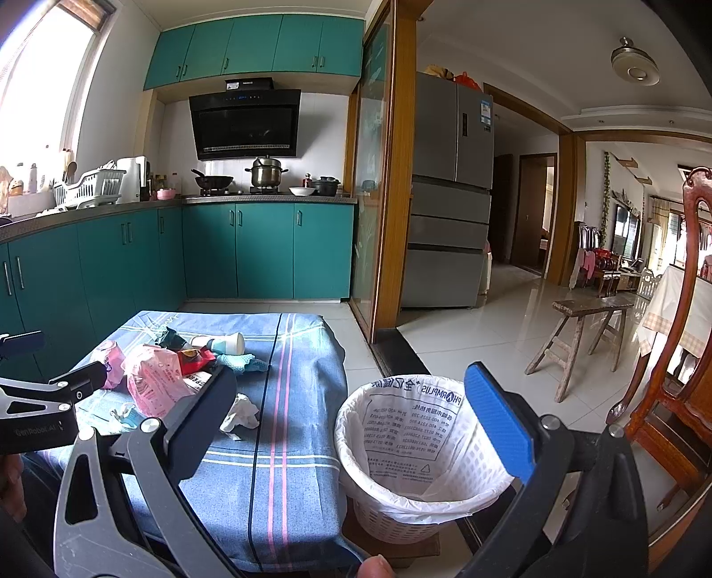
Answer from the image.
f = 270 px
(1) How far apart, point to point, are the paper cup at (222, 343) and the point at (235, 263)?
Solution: ~5 feet
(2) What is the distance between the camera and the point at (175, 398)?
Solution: ~1 foot
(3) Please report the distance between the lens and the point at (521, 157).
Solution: ~12 feet
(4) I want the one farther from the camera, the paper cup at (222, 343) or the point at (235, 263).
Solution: The point at (235, 263)
